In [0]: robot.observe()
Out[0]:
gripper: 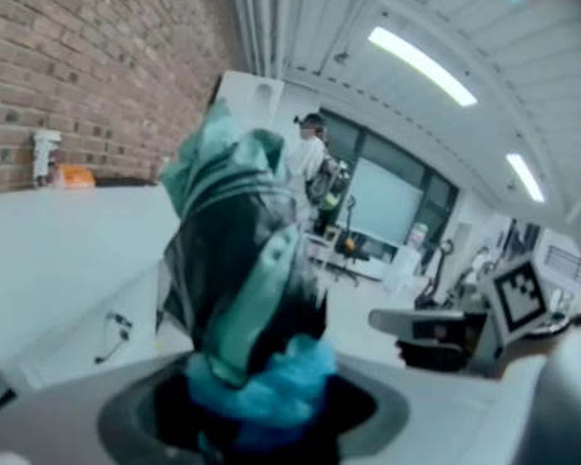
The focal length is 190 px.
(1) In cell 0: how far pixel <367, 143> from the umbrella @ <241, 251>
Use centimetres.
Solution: 383 centimetres
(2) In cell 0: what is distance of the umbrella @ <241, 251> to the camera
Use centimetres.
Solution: 7 centimetres
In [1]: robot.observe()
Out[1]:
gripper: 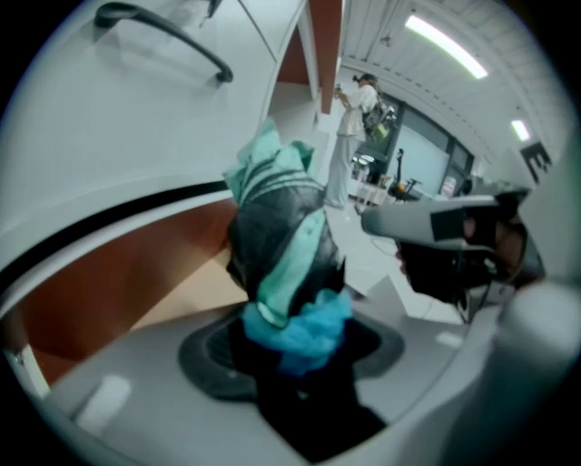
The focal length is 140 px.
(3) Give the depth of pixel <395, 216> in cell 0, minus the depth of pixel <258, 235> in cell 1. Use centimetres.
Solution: 347 centimetres
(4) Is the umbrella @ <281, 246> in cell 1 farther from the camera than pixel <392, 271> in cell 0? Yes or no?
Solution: no
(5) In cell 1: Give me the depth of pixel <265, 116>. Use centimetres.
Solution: 17 centimetres
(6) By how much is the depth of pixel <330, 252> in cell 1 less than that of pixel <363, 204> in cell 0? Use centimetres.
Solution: 335 centimetres
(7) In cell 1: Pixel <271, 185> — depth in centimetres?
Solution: 7 centimetres
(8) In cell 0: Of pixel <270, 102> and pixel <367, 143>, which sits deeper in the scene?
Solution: pixel <367, 143>
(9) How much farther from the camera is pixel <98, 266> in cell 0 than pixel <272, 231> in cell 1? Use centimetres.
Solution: 9 centimetres
